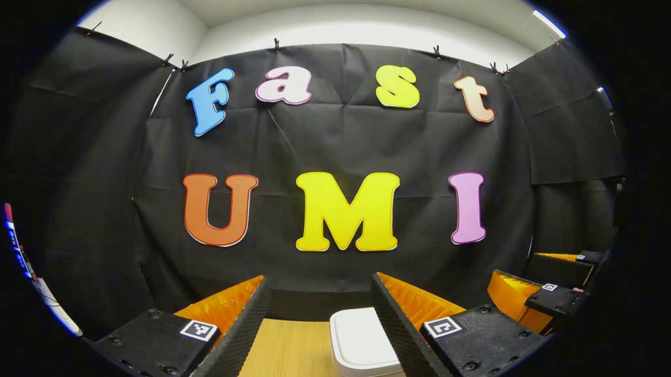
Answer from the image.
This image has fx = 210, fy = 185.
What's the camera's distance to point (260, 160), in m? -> 0.664 m.
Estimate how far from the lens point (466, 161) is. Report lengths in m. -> 0.674 m.
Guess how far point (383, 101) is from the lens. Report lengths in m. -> 0.715 m.
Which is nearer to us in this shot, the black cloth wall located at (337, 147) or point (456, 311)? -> Point (456, 311).
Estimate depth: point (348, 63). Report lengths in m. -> 0.731 m.
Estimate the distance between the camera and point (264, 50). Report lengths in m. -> 0.688 m.
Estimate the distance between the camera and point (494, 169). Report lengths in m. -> 0.661 m.
